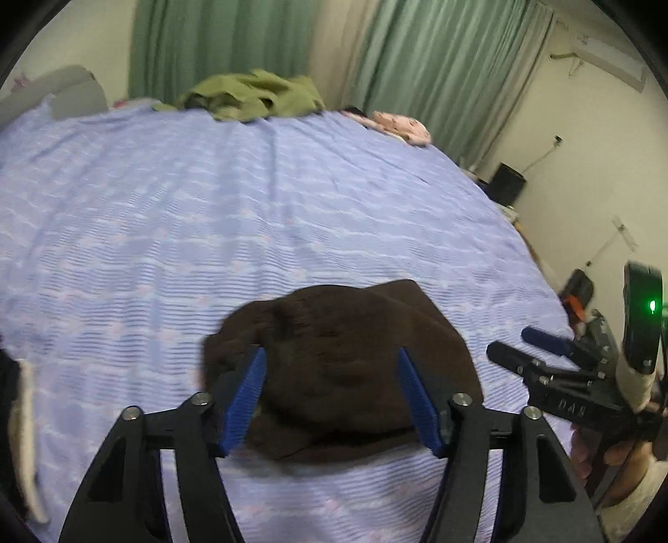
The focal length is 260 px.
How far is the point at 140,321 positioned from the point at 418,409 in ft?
1.04

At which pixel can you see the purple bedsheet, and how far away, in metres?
(250, 217), 0.399 metres

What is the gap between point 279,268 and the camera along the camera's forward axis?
0.36 m

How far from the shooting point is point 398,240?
0.47 metres

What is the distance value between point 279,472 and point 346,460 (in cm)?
7.2

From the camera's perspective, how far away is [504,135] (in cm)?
190.4

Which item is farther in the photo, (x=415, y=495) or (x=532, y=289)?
(x=532, y=289)

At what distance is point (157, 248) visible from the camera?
0.32 metres

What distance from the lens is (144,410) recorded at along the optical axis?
200 millimetres

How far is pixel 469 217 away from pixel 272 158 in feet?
1.87

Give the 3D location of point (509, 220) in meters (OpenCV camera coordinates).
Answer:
(1.551, -0.551, 1.785)

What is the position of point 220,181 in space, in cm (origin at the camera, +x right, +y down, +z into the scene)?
(-21.9, -20.4, 44.7)

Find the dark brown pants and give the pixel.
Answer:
(342, 368)

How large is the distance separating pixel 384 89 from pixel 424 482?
217.1 centimetres

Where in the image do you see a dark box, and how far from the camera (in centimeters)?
(507, 183), 185.9 centimeters

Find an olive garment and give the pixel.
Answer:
(254, 94)

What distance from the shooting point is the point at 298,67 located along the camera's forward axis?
4.394 feet

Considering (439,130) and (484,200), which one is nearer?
(484,200)

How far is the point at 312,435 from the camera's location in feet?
0.59

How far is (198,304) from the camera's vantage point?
29.6 centimetres

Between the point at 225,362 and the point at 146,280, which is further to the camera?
the point at 146,280
